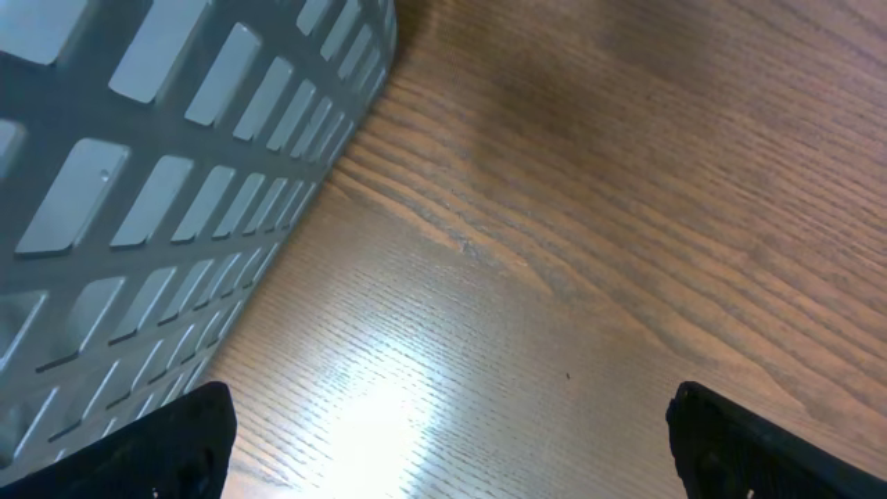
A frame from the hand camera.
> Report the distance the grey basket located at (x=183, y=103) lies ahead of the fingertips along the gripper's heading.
3.7 cm
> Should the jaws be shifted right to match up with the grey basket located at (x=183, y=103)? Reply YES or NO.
NO
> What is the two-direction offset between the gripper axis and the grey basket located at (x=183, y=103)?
left: 6.0 cm, up: 5.7 cm
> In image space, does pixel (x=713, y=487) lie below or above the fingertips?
below
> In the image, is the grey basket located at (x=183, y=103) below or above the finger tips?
above
